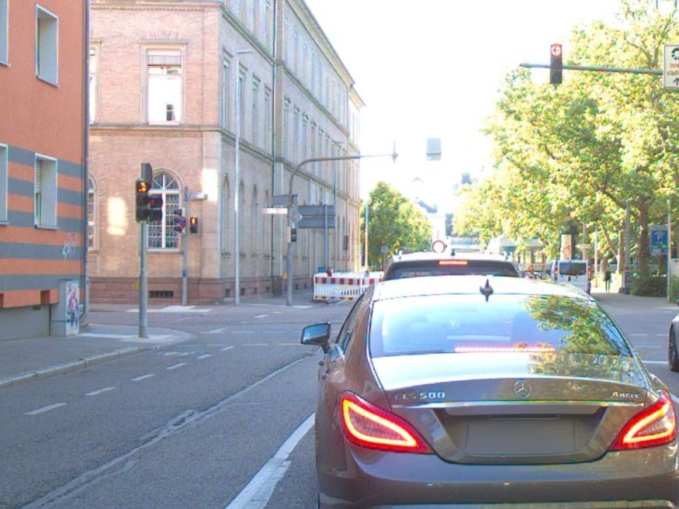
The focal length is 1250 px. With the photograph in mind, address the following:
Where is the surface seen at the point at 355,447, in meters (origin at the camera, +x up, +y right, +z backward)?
(-0.83, 0.07, -5.67)

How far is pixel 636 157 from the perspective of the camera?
51815mm

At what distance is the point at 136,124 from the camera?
45.3 meters

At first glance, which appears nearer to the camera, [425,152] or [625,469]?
[625,469]

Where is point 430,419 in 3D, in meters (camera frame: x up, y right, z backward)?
(-0.71, 0.41, -5.61)

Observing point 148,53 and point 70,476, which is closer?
point 70,476

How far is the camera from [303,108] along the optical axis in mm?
64921

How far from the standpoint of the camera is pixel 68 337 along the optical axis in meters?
26.3

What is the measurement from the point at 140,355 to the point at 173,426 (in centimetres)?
1012

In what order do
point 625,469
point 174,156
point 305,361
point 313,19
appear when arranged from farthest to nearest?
point 313,19
point 174,156
point 305,361
point 625,469

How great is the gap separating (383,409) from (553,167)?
64.8m

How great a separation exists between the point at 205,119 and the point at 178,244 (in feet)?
14.4

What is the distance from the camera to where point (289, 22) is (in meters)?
60.2

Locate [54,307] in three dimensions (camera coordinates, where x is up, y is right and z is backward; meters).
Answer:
(-1.04, -5.77, -26.58)

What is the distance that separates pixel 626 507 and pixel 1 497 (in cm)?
498

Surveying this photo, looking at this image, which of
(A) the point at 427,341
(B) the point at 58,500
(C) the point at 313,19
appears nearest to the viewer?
(A) the point at 427,341

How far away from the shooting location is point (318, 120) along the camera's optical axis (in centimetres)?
7071

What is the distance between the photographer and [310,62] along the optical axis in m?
67.3

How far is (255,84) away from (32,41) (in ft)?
93.5

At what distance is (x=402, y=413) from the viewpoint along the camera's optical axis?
565 centimetres

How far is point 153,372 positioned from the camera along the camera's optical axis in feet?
62.2

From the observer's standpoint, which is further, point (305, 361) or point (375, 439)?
point (305, 361)

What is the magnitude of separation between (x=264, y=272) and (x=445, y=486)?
49.4 m
